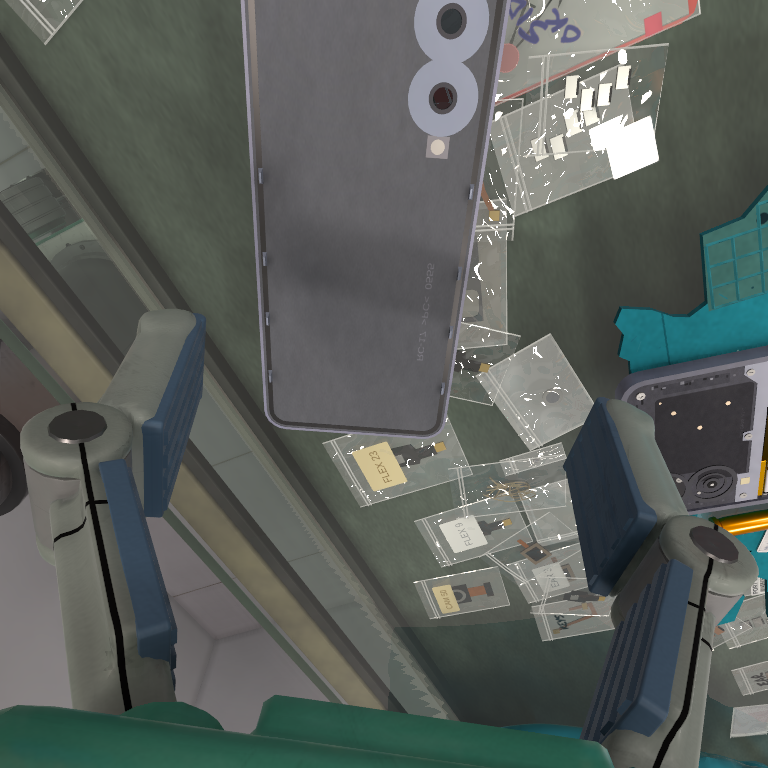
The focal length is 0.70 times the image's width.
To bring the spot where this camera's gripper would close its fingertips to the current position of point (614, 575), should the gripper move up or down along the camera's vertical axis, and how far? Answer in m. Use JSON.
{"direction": "down", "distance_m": 0.030}

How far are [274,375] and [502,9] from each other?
0.470 feet

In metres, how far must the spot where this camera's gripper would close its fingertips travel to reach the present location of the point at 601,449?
0.046

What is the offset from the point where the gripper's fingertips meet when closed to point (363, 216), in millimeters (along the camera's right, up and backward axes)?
(-10, 63, -58)

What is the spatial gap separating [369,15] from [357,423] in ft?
0.468

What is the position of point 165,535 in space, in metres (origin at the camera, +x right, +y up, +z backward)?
(-0.637, -0.442, -1.592)

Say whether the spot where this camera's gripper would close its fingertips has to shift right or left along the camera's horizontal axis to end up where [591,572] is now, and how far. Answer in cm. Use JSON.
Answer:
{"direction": "right", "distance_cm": 3.7}

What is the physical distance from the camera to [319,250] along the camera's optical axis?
19.1 centimetres

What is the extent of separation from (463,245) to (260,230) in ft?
0.230

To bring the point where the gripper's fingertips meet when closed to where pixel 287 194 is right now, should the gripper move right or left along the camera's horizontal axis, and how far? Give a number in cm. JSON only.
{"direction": "left", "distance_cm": 3.5}

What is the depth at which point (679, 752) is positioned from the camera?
2.60 inches

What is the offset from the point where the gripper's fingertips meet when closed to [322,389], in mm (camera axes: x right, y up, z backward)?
(-28, 4, -94)

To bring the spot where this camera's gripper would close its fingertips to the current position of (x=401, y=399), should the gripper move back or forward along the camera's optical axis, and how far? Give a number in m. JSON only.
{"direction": "forward", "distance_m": 0.096}

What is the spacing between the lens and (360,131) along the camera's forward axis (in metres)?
0.171

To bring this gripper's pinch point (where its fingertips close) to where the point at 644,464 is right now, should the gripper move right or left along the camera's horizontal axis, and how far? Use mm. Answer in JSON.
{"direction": "right", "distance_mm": 49}

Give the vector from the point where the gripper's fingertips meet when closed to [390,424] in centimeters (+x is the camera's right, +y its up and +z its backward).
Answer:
(0.0, -1.1, -10.3)

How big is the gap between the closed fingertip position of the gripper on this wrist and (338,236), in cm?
8.6

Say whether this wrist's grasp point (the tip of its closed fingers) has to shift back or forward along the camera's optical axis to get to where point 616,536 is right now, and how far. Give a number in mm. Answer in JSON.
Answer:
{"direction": "back", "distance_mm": 27}

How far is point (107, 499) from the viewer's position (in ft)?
0.241

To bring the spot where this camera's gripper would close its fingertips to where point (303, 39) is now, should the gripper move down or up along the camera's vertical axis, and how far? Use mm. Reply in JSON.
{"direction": "up", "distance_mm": 106}
